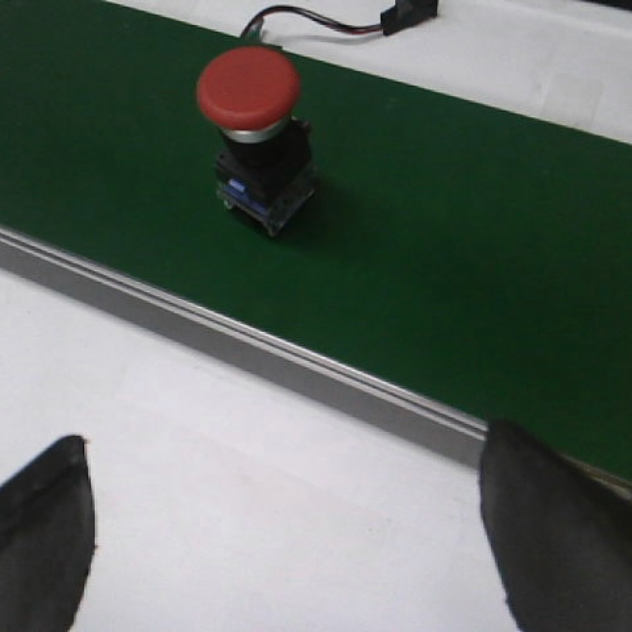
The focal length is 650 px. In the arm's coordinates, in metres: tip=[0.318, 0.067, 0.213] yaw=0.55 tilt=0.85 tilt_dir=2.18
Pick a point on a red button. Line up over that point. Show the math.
Red button: at (254, 138)
Where the gripper would land: (329, 578)
Gap right in the image ≈ -0.017 m
Gap up in the image ≈ 0.137 m
Image right, in the arm's axes = (cos(yaw), sin(yaw)) = (cos(0.55), sin(0.55)) = (0.853, 0.523)
Image up, in the arm's axes = (-sin(yaw), cos(yaw)) = (-0.523, 0.853)
Move = gap right · image right + gap up · image up = -0.017 · (0.853, 0.523) + 0.137 · (-0.523, 0.853) = (-0.086, 0.108) m
Goal = tip + move = (0.318, 0.067) + (-0.086, 0.108) = (0.232, 0.175) m
Length of the move = √((-0.086)² + 0.108²) = 0.138 m
Lined up before the move (within 0.02 m)? 0.138 ≥ 0.02, so no
